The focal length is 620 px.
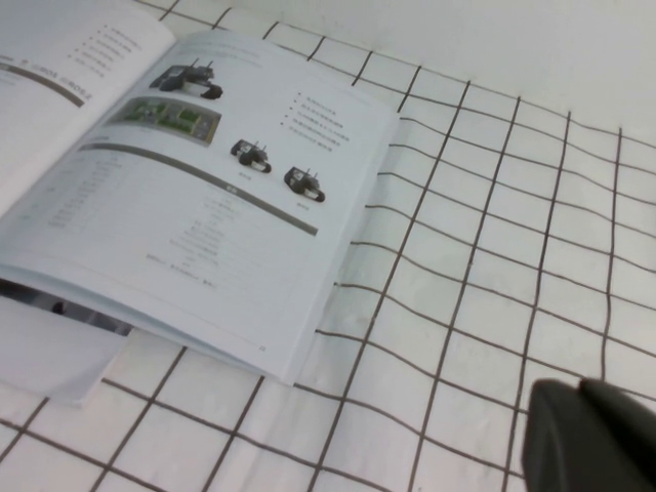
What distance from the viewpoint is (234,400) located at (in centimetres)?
33.7

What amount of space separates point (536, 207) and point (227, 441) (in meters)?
0.286

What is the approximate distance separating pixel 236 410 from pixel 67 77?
0.989 feet

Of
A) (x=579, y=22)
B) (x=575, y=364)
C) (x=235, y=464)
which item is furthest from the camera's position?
(x=579, y=22)

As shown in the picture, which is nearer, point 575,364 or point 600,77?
point 575,364

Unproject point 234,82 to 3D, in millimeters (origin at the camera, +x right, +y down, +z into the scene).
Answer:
(-72, -139, 489)

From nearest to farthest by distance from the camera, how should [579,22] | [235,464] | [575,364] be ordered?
[235,464], [575,364], [579,22]

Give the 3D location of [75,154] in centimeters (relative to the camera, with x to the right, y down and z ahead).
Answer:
(-17.2, -7.2, 43.0)

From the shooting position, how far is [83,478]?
0.302 meters

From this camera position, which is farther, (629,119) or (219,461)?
(629,119)

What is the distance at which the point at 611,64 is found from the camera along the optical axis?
0.509 m

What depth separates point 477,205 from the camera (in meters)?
0.460

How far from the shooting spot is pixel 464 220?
44.8cm

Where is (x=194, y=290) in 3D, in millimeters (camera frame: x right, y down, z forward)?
(-78, 18, 366)

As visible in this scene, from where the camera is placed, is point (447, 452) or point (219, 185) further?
point (219, 185)

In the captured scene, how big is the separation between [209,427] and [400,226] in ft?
0.633

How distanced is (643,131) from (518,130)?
4.51 inches

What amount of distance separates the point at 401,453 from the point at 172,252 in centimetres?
17.7

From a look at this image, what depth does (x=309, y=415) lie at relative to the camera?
13.27 inches

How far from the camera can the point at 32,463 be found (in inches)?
11.94

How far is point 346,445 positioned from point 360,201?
18.3 centimetres

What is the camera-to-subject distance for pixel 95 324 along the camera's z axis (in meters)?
0.356

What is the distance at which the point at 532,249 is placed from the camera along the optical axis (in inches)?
17.29
